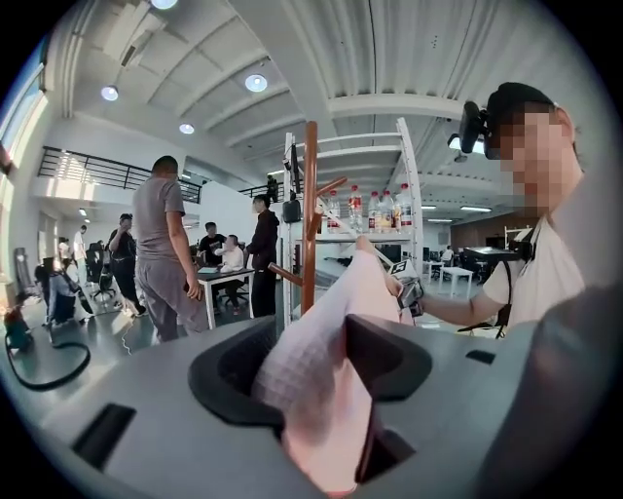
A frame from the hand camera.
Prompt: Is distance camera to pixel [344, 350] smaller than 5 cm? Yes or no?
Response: No

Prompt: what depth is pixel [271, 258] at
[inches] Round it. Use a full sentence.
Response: Measured from the camera, pixel [271, 258] is 64 in away.

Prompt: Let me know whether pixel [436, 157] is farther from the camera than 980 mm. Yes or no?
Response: Yes

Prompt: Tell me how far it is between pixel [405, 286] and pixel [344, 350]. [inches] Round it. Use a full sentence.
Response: Measured point to point, pixel [405, 286] and pixel [344, 350] are 14 in apart.

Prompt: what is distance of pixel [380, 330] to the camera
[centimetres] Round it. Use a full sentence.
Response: The distance from the camera to pixel [380, 330] is 6 cm.

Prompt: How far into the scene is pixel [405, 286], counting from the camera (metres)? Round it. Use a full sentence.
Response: In camera coordinates, pixel [405, 286] has a depth of 0.35 m.

